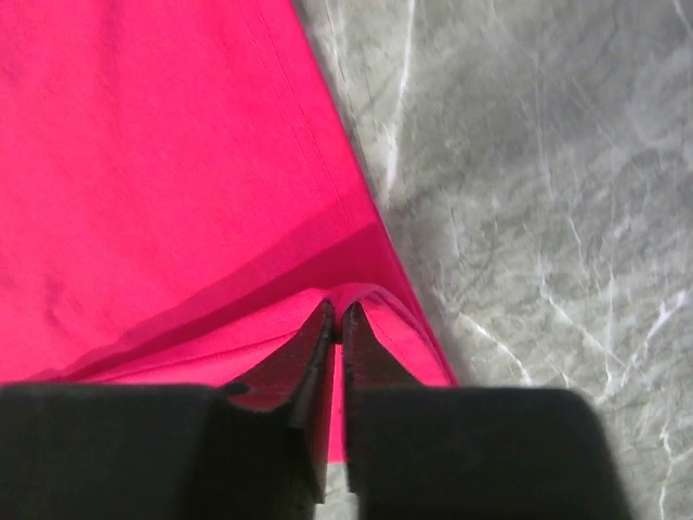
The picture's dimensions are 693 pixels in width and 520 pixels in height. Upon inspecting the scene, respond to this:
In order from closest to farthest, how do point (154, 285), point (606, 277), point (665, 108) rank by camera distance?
point (665, 108), point (606, 277), point (154, 285)

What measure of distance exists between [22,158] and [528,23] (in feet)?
0.696

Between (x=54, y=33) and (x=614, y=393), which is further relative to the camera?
(x=614, y=393)

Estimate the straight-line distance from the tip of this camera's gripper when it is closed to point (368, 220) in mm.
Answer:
50

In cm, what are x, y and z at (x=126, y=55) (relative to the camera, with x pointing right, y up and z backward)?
(-8.8, 7.7, -16.1)

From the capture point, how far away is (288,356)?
0.094 meters

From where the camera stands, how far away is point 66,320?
222 mm

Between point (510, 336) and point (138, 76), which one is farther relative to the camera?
point (510, 336)

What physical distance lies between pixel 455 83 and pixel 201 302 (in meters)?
0.153

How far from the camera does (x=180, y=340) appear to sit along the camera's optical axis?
0.222 metres

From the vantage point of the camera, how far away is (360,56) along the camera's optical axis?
0.155 meters

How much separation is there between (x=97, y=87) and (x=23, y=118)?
3.8cm

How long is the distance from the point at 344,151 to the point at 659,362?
183 millimetres

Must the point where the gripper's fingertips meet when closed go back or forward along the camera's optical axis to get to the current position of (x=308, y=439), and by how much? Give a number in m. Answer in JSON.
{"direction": "back", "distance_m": 0.084}

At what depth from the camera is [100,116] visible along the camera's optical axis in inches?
6.81

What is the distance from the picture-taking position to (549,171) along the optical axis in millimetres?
168

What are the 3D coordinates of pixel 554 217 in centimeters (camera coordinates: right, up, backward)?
(8.3, 1.7, -17.7)

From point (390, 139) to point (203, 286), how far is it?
0.114 meters

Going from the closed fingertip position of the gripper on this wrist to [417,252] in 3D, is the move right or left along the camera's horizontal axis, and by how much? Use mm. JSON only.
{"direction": "right", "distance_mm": 33}

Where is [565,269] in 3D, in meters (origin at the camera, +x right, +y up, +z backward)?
(0.093, -0.005, -0.187)

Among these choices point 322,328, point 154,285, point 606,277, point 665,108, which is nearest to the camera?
point 322,328

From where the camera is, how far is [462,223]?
18.2 cm

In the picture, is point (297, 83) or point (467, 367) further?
point (467, 367)

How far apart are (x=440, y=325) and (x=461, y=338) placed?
0.013 meters

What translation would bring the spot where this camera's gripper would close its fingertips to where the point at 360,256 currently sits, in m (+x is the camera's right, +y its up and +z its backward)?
(0.007, 0.019, -0.041)

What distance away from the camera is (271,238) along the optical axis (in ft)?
0.629

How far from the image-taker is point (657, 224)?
17.4 cm
